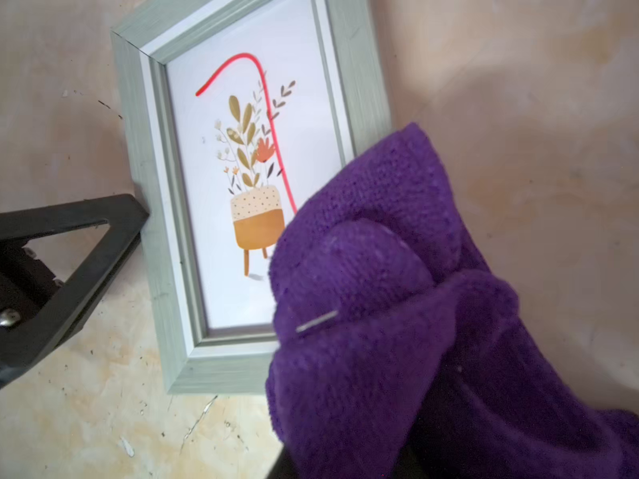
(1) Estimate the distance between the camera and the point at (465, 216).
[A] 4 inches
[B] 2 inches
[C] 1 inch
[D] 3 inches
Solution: A
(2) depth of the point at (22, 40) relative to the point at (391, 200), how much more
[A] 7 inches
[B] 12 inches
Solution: A
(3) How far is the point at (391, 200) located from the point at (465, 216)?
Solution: 2 inches.
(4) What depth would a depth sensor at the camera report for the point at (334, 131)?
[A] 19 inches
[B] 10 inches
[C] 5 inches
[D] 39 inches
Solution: C
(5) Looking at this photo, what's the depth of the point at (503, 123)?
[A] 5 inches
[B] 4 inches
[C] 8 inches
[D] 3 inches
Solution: B
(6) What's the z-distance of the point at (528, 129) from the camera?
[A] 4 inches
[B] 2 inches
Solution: A
